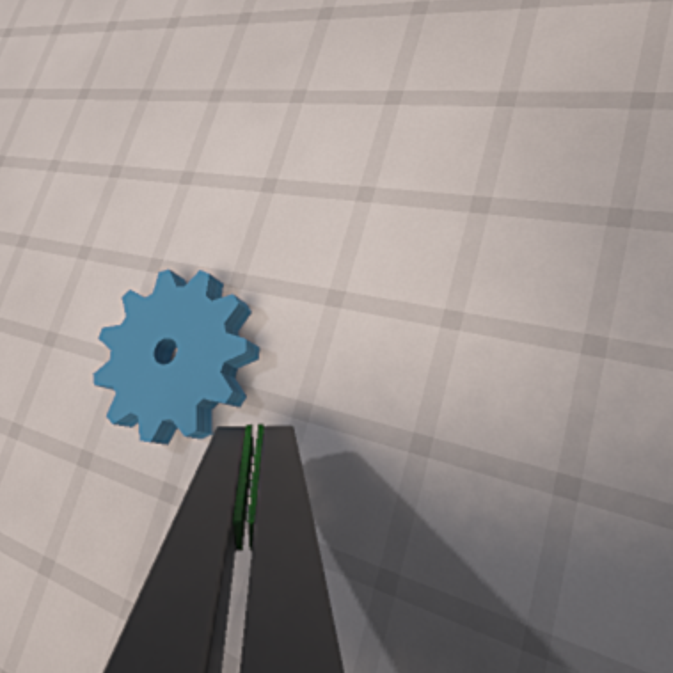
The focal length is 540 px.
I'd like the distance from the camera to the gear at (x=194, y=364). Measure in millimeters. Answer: Roughly 138 millimeters from the viewpoint.
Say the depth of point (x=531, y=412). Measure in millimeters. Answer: Depth: 119 millimeters.
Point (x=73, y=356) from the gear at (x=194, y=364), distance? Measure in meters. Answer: About 0.050 meters, straight-line.
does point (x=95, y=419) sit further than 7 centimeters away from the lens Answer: yes
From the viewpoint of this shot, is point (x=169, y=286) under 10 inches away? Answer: yes
